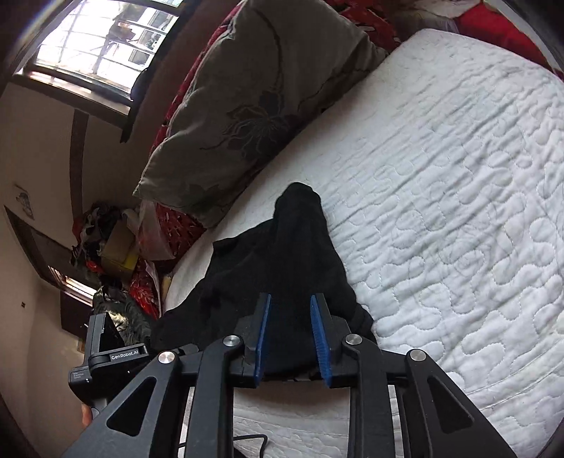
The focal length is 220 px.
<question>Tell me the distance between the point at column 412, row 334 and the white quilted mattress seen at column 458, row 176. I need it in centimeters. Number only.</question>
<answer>12.3</answer>
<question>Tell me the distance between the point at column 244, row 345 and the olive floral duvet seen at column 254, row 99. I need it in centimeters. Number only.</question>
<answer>39.3</answer>
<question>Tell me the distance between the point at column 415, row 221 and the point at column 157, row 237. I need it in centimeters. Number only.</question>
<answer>88.5</answer>
